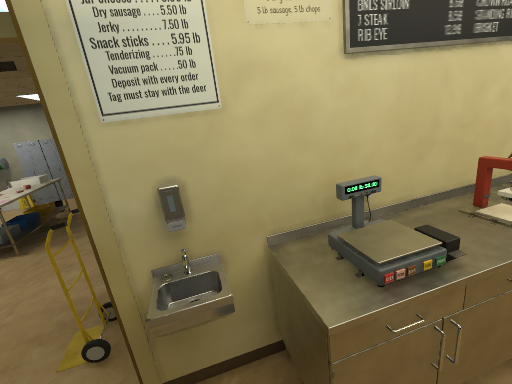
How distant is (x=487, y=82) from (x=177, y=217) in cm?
230.9

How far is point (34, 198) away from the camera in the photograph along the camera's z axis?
780.0 cm

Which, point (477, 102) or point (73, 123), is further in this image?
point (477, 102)

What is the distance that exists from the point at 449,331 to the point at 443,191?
109.8 cm

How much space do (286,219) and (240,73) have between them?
2.924ft

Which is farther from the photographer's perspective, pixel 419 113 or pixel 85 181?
pixel 419 113

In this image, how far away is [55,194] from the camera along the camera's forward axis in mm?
7540

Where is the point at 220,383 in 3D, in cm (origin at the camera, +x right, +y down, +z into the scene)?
(-23.9, 128.7, 170.9)

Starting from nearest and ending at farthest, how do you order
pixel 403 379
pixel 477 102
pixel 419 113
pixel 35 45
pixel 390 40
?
pixel 35 45
pixel 403 379
pixel 390 40
pixel 419 113
pixel 477 102

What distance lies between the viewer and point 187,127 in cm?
132.2

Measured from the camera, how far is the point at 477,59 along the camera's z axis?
174.3 centimetres

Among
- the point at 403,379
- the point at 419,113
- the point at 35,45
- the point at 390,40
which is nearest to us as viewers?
the point at 35,45

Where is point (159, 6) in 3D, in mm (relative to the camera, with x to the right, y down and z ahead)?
(-439, -844, 1157)

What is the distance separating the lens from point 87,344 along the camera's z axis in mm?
1930

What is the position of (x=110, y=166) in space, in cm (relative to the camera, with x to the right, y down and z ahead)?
(-72.4, -12.7, 126.5)

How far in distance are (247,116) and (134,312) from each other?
1.29 metres

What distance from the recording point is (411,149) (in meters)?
1.77

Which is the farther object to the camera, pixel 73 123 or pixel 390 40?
pixel 390 40

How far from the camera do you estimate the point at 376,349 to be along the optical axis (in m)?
1.10

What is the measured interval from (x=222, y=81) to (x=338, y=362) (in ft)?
4.60

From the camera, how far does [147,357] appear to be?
1568 mm

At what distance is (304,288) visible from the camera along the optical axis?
47.00 inches

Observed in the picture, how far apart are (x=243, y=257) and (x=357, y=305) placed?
0.74m
